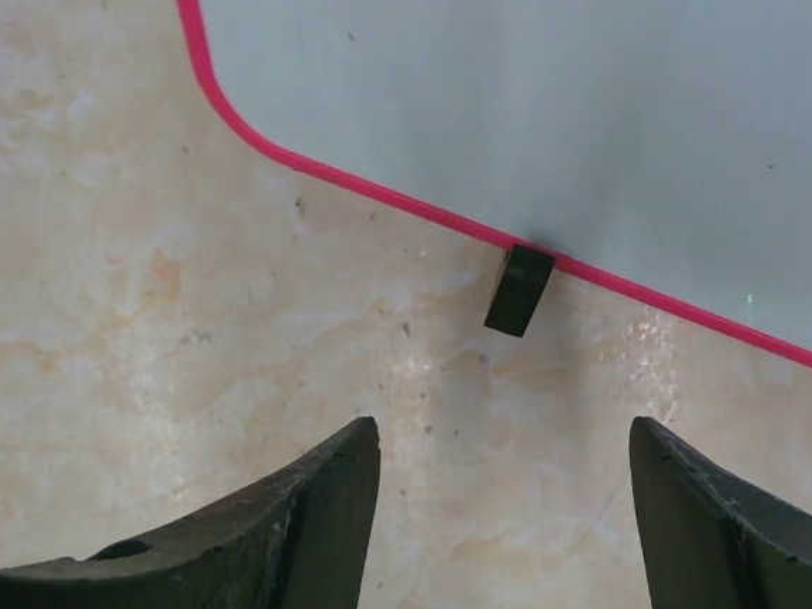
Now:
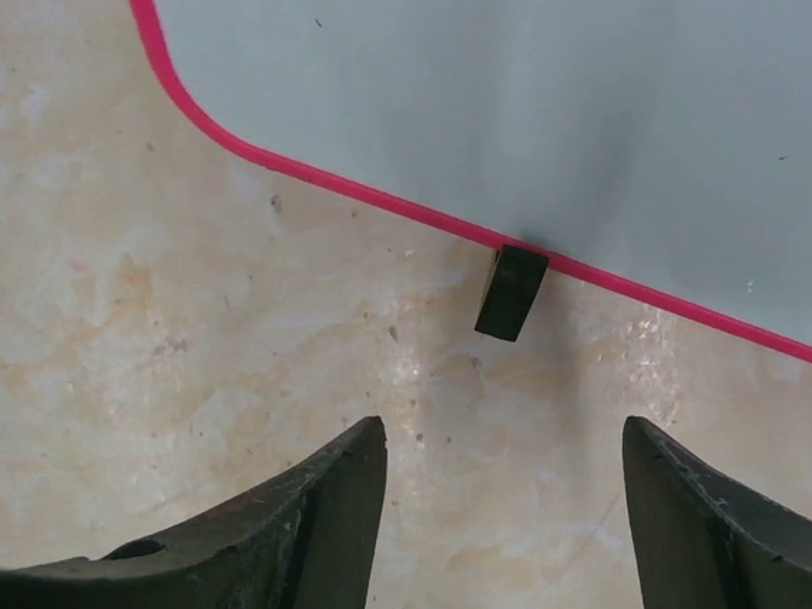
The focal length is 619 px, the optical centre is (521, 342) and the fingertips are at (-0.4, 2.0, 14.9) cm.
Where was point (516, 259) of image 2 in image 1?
[524, 258]
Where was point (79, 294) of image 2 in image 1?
[112, 286]
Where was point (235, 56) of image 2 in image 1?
[272, 64]
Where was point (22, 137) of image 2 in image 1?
[67, 138]
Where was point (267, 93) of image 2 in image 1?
[299, 99]
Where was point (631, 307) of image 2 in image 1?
[633, 309]
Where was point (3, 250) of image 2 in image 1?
[44, 243]
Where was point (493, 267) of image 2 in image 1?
[503, 267]
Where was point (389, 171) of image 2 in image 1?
[409, 174]
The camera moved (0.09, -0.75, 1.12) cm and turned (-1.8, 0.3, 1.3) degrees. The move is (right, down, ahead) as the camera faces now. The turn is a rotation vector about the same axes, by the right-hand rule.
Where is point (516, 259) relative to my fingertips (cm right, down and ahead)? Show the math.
Same point in image 1: (524, 258)
Lens distortion: small
Corrected for the turn = (524, 258) rotated by (1.8, -0.3, -1.3) degrees = (519, 238)
Disparity in y = 238 - 259 = -21 px
Pixels from centre = 238 - 342 = -104 px
Depth = (focal length × move down - pixels from centre × move ahead) / disparity = (619 × (-0.75) - (-104) × 1.12) / (-21) = (-464.25 - (-116.48)) / (-21) = -347.77 / (-21) = 16.6 cm
Right of the camera = (x - centre x) × depth / focal length = (516 - 521) × 16.6 / 619 = -0.1 cm
Down from the camera = (y - centre y) × depth / focal length = (259 - 342) × 16.6 / 619 = -2.2 cm
Offset = (right, down, depth) - fingertips = (-0.1, -2.2, 16.6) - (-0.4, 2.0, 14.9) = (0.3, -4.2, 1.7) cm
Is that point where the fingertips would close? no
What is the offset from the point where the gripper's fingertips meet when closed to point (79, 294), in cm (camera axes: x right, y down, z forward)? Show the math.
Same point in image 1: (112, 286)
Lens distortion: small
Corrected for the turn = (112, 286) rotated by (1.8, -0.3, -1.3) degrees = (105, 276)
Disparity in x = 105 - 79 = 26 px
Pixels from centre = 105 - 521 = -416 px
Depth = (focal length × move right - pixels from centre × move ahead) / disparity = (619 × 0.09 - (-416) × 1.12) / 26 = (55.71 - (-465.92)) / 26 = 521.63 / 26 = 20.1 cm
Right of the camera ≈ -14.6 cm
Down from the camera ≈ -1.6 cm
Offset = (right, down, depth) - fingertips = (-14.6, -1.6, 20.1) - (-0.4, 2.0, 14.9) = (-14.2, -3.6, 5.2) cm
Is that point where the fingertips would close? no
